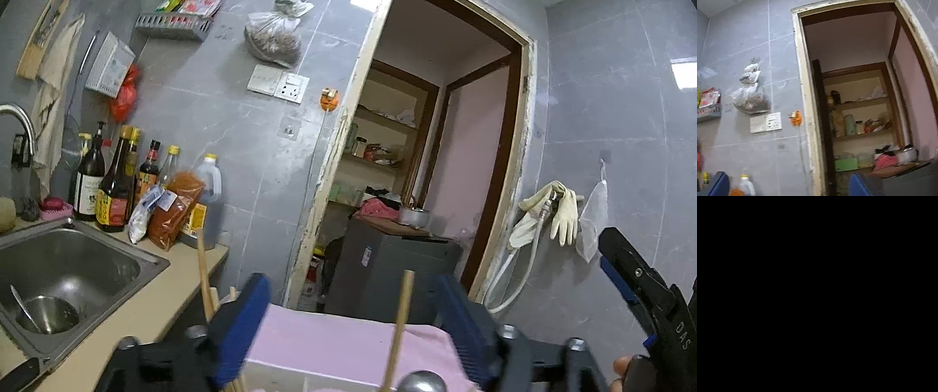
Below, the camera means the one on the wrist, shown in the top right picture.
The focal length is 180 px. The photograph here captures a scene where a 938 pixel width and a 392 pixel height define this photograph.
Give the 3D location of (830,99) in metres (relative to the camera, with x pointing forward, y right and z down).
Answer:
(2.178, 0.161, 0.019)

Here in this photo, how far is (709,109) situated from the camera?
0.829 m

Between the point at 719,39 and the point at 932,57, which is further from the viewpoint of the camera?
the point at 719,39

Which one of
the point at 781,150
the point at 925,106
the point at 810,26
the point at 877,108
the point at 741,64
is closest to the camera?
the point at 781,150

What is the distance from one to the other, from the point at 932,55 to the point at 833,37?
1.232 metres

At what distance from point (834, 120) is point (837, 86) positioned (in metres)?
0.455

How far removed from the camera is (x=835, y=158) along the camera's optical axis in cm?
193.4

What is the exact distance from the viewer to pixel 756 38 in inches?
41.52

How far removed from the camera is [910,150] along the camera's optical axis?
1.286 meters

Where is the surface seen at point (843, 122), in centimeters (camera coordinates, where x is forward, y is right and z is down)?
(209.5, 31.4, 28.1)

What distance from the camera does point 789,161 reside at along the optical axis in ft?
2.541

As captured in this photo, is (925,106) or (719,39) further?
(925,106)

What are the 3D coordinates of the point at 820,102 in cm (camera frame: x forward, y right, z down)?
(170.4, 3.2, 4.1)

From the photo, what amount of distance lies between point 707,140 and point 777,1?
1066mm

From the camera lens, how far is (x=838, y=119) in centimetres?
210.6

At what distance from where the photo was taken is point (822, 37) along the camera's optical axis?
186.1 cm

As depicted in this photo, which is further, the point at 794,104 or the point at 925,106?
the point at 925,106

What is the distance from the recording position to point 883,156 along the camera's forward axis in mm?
1692

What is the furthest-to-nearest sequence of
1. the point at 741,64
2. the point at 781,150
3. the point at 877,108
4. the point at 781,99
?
the point at 877,108 > the point at 741,64 > the point at 781,99 > the point at 781,150

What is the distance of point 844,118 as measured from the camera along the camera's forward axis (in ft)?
6.943

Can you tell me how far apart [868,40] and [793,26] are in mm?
1255

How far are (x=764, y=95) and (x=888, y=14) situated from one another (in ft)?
4.786

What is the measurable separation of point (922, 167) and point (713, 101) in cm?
138.8
